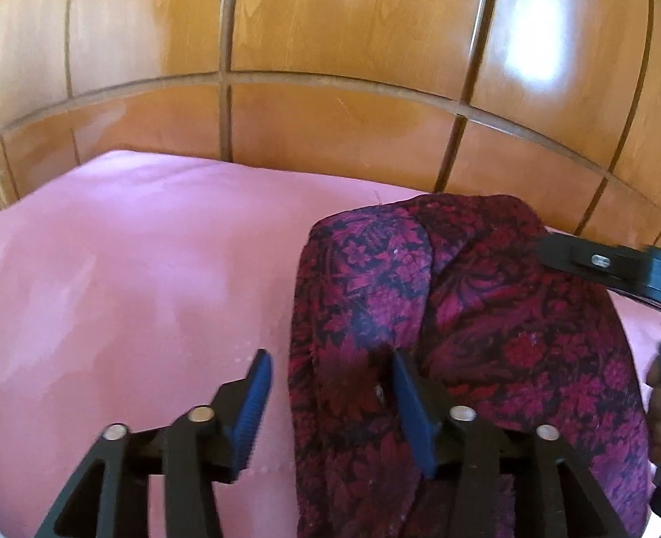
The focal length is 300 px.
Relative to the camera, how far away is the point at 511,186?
431 mm

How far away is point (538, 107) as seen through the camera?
33.2 centimetres

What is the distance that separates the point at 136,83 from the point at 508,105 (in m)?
0.586

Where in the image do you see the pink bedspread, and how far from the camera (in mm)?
(112, 298), 219 mm

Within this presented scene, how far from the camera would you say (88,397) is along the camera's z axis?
15.1 cm

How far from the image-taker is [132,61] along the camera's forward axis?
31.6 cm

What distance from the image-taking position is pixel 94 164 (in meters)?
0.392

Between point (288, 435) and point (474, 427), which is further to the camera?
point (288, 435)

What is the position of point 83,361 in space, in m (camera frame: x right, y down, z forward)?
(-0.196, 0.071, 0.169)

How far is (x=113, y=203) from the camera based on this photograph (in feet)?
1.059

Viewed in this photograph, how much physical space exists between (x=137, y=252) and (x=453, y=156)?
0.446 m

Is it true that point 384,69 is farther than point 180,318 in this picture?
Yes

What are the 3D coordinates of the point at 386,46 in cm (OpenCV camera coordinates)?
(7.4, -29.7, 31.6)

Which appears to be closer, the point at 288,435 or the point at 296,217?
the point at 288,435

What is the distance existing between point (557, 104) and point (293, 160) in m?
0.447

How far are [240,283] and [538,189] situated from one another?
19.69 inches

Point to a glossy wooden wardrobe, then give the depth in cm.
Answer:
(332, 53), 32.9 cm

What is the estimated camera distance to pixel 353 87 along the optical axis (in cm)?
36.4

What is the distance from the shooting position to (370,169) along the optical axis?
448 millimetres
